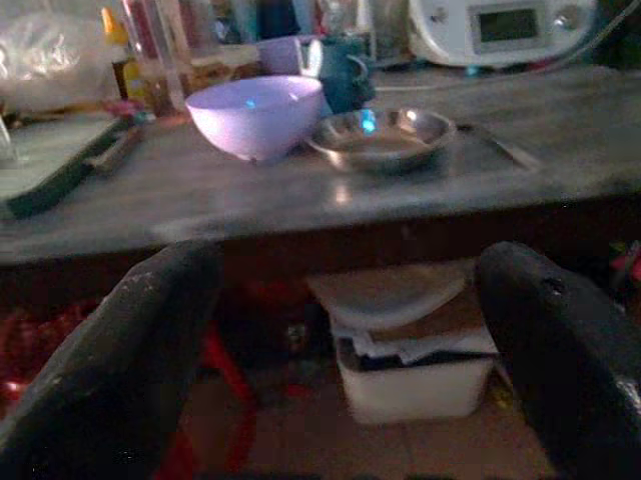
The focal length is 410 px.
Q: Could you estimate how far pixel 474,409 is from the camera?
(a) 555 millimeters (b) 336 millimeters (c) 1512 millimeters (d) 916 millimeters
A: (d)
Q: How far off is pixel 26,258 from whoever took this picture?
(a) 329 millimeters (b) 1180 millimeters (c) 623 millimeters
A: (a)
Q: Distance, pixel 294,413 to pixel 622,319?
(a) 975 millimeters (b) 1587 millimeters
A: (a)
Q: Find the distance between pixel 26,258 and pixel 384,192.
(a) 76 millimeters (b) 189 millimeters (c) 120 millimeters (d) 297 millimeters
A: (d)
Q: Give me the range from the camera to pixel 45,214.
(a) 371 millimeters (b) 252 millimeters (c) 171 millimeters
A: (a)
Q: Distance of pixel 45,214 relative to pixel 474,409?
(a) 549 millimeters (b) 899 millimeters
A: (b)
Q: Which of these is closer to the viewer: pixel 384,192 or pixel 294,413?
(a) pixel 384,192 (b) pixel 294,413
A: (a)
